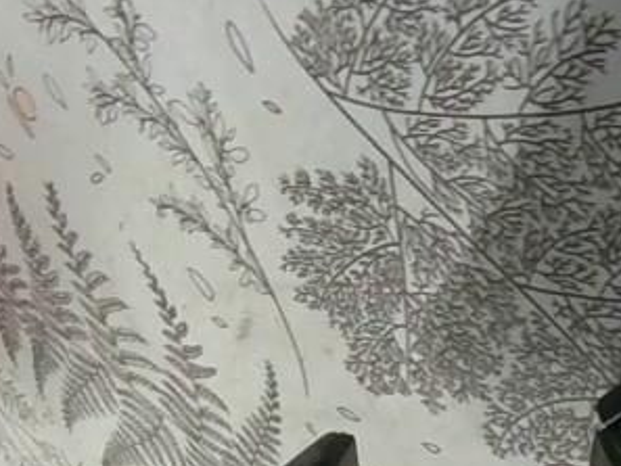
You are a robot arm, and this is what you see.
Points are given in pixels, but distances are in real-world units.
As the crow flies, the spot at pixel column 348, row 260 to the spot at pixel column 218, row 172 is 1.3 in.
The camera sees the spot at pixel column 218, row 172 at a depth of 7.2 in.
Comparing the spot at pixel column 187, row 389 with the spot at pixel column 542, row 297, the object at greater depth is the spot at pixel column 187, row 389.
Along the camera's viewing axis, the spot at pixel column 49, row 350 is 10.7 in out.
